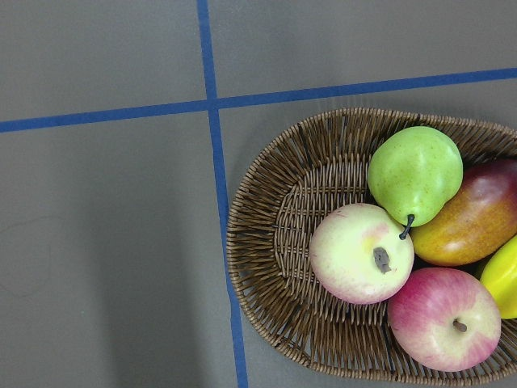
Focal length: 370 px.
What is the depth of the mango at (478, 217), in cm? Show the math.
Real size ≈ 5.1 cm
Endpoints: (454, 196), (505, 242)
Size in the image = sqrt((505 - 454)^2 + (242 - 196)^2) = 69 px
Distance from the camera = focal length * real size / size in the image = 370 * 5.1 / 69 = 27.3 cm
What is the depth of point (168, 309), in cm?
36.0
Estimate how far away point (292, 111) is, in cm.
36.1
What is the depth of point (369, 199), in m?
0.348
